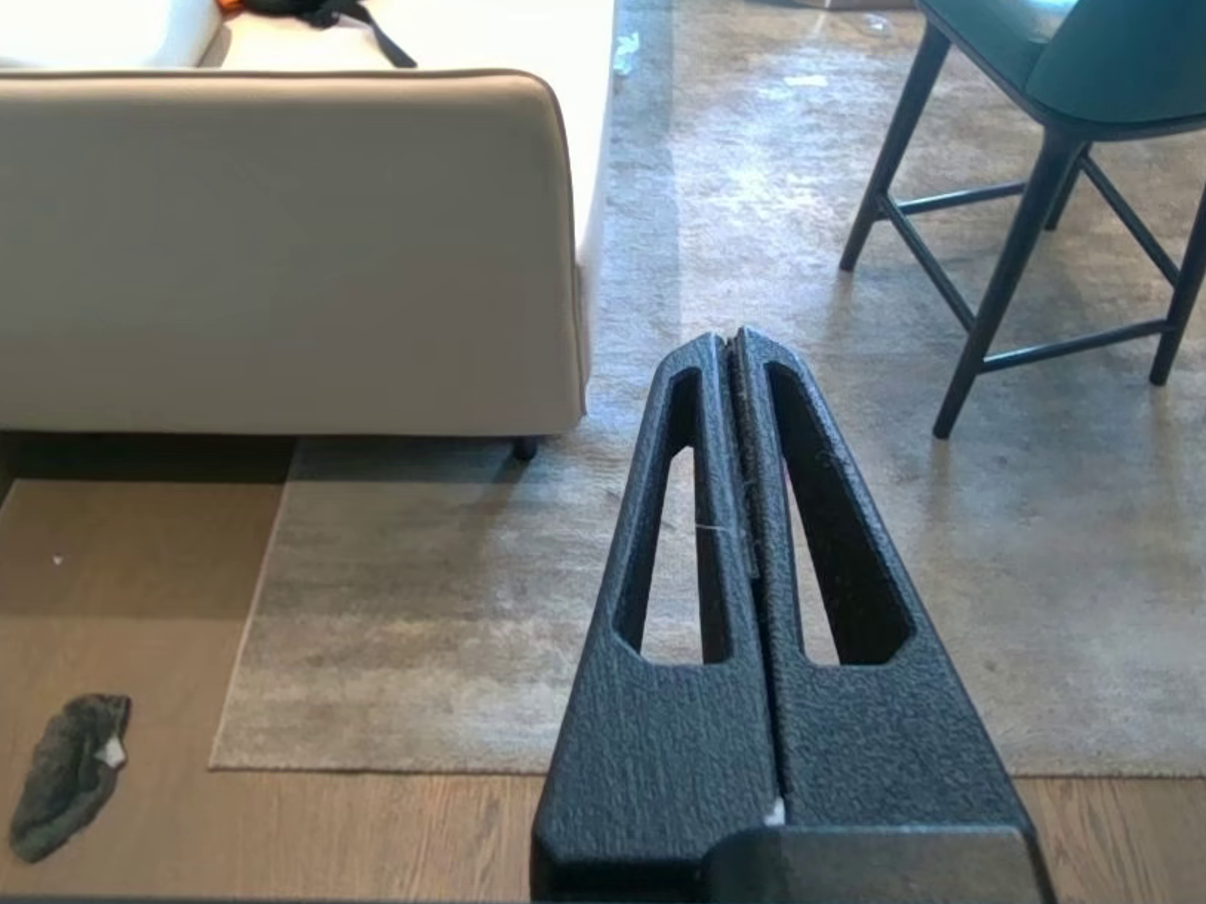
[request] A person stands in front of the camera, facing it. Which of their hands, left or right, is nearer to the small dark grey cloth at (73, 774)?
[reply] right
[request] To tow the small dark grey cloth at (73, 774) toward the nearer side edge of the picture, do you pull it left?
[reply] yes
